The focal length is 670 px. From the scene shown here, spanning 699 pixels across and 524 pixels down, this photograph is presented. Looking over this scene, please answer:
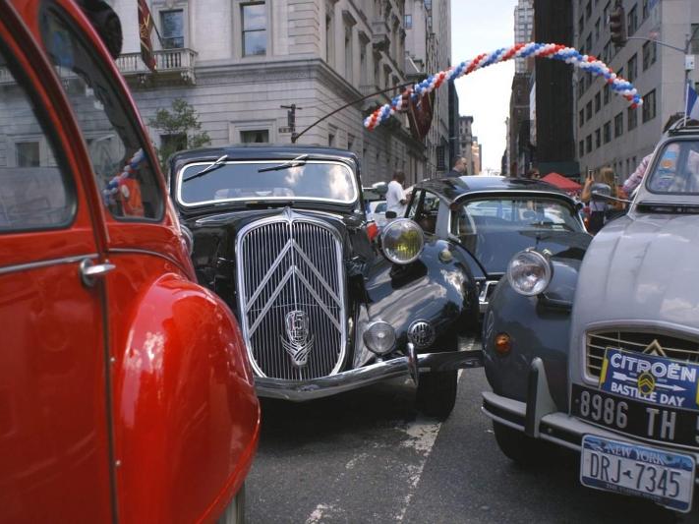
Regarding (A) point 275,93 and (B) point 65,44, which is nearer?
(B) point 65,44

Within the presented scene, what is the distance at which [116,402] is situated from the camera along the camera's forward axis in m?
1.57

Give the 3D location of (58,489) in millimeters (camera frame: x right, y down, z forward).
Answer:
(-595, 464, 1374)

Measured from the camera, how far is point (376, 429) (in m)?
4.34

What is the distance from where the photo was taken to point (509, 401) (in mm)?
3110

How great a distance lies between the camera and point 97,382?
1.52 metres

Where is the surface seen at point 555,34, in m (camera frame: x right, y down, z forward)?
(19.76, -21.74, 64.63)

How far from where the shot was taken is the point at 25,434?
4.22 ft

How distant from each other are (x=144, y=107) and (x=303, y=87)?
6741mm

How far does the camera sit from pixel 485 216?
7592 millimetres

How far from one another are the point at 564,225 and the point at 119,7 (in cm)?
2354

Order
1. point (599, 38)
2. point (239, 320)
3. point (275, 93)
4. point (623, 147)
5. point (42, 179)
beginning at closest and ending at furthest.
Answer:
point (42, 179) < point (239, 320) < point (275, 93) < point (623, 147) < point (599, 38)

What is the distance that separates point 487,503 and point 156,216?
7.04 feet

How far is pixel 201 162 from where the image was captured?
569 cm

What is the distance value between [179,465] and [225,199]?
4026 mm

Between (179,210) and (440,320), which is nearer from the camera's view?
(440,320)

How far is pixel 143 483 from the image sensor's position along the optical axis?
158cm

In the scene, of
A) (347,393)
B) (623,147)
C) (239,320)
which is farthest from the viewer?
(623,147)

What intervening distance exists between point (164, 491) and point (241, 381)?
0.56m

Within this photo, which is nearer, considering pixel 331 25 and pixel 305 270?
pixel 305 270

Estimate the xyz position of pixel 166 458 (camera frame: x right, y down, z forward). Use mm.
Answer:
(-440, 473, 1619)

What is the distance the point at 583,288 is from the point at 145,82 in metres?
27.7

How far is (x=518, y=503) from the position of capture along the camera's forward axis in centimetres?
325
